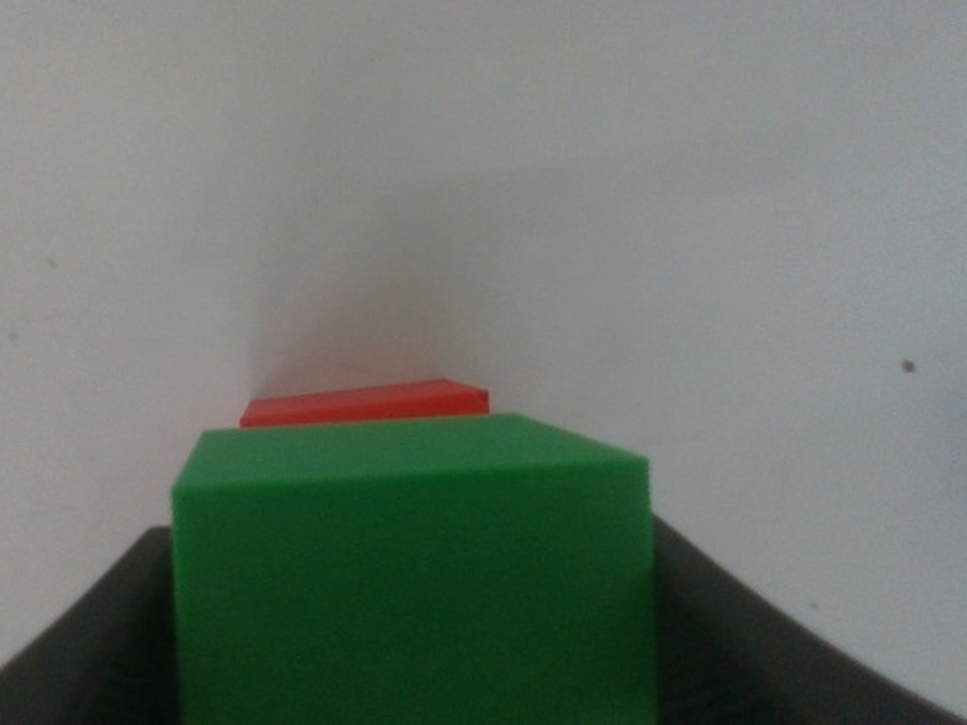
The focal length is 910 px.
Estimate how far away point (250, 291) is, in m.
0.217
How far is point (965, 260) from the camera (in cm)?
23.8
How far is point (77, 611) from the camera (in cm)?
9.6
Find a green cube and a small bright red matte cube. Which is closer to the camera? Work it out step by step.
Green cube: at (413, 554), depth ≈ 9.8 cm
Small bright red matte cube: at (428, 399), depth ≈ 20.0 cm
Comparison: 9.8 < 20.0
Closer: green cube
